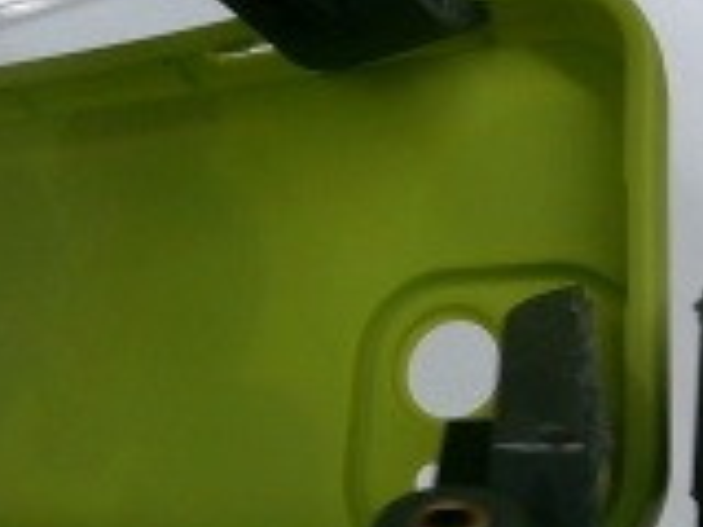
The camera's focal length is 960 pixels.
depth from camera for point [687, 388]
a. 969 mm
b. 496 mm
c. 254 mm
c.
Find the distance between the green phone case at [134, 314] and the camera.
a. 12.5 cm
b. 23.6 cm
a.
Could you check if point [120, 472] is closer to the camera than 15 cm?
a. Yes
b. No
a.
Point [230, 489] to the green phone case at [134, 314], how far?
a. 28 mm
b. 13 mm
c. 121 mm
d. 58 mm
a.
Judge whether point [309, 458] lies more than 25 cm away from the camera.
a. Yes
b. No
b.
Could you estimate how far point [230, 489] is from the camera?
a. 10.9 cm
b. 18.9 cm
a.
